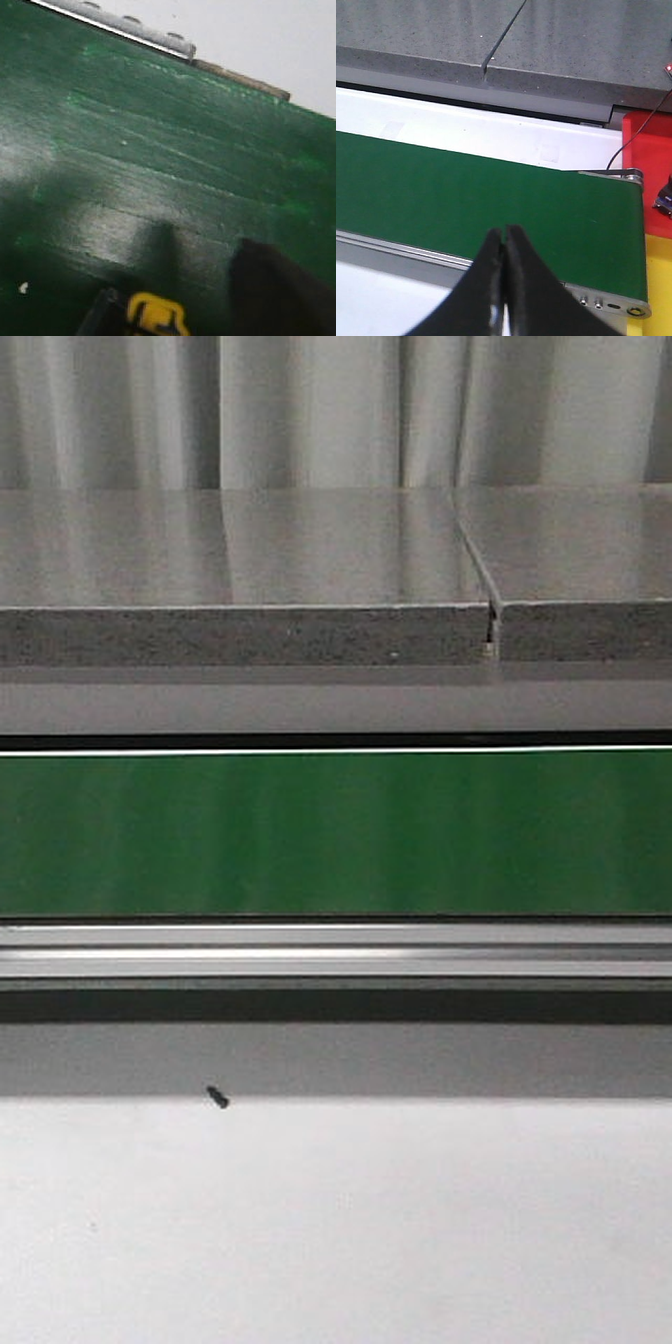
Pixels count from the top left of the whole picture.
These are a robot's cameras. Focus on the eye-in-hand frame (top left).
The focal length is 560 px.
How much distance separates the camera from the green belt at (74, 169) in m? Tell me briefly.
About 0.165 metres.
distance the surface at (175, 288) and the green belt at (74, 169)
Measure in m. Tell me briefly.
Roughly 0.046 metres.
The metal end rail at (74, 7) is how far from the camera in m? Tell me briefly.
Roughly 0.166 metres from the viewpoint.
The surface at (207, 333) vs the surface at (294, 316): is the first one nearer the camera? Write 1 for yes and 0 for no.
0
